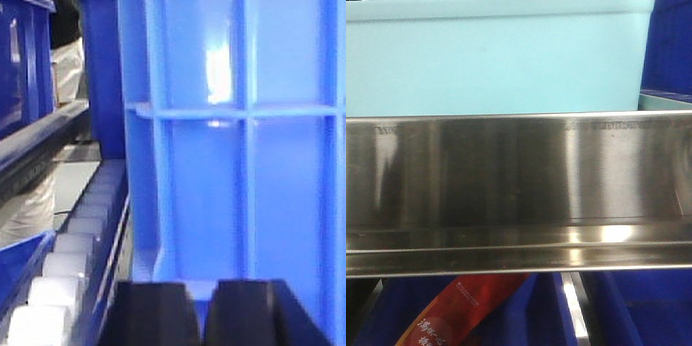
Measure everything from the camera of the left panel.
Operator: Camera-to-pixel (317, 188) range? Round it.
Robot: Approx. 9 inches.
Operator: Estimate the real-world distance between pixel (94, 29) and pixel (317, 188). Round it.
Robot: Approx. 17 inches.
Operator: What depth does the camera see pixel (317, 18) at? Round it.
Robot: Approx. 9 inches.
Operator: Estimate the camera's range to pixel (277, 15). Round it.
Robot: Approx. 9 inches.
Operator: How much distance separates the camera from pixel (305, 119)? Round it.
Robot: Approx. 9 inches.
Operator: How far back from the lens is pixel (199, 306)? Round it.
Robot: Approx. 10 inches.
